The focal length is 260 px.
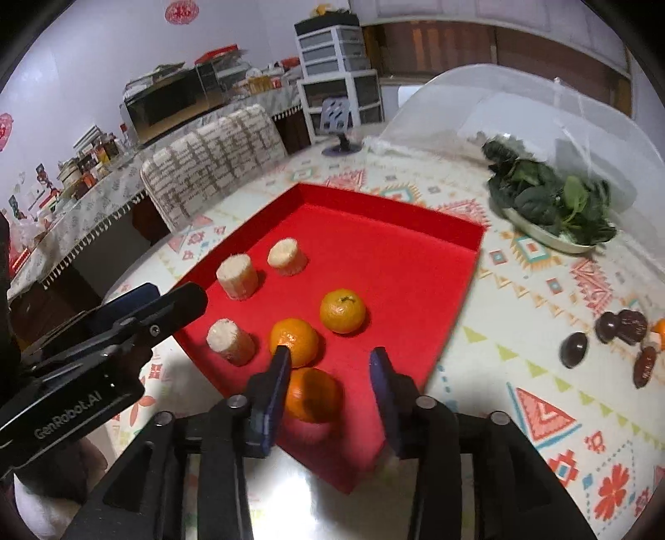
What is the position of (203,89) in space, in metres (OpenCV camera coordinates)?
(-0.631, -0.993, 0.878)

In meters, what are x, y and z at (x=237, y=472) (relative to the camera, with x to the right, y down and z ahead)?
(-0.022, 0.046, 0.048)

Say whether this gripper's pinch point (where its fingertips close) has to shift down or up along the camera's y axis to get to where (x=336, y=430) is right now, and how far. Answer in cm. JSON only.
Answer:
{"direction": "down", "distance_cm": 5.6}

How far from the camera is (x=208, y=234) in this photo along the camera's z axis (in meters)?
0.342

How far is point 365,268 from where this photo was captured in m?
0.235

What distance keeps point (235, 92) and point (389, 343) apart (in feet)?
5.214

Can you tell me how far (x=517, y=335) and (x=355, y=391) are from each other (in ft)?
0.451

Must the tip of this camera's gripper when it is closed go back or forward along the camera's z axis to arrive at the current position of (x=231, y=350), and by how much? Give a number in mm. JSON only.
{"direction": "forward", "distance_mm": 42}

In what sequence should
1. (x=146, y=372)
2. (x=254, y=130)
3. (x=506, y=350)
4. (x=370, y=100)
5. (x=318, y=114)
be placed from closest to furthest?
(x=506, y=350)
(x=146, y=372)
(x=254, y=130)
(x=370, y=100)
(x=318, y=114)

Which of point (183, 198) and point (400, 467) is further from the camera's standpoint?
point (183, 198)

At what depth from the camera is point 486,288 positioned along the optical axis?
197 mm

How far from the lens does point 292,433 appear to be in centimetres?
14.9

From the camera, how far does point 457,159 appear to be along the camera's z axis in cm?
36.2

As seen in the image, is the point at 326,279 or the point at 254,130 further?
the point at 254,130

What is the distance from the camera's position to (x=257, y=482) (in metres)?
0.129

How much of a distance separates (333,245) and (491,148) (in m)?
0.250

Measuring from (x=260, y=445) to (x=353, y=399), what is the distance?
106 mm

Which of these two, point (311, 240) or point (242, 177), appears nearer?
point (311, 240)

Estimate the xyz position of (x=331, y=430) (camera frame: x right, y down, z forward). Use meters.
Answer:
(0.002, 0.093, 0.147)

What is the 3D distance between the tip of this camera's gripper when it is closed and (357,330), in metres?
0.069

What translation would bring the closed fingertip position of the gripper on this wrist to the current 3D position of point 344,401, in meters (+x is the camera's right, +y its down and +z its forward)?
(0.010, 0.040, 0.030)

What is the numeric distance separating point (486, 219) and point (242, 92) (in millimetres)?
1489

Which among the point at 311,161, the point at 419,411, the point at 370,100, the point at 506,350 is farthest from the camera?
the point at 370,100

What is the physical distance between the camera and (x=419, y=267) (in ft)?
0.734

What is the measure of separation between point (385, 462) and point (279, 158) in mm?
768

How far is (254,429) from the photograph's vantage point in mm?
68

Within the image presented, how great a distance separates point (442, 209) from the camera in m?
0.281
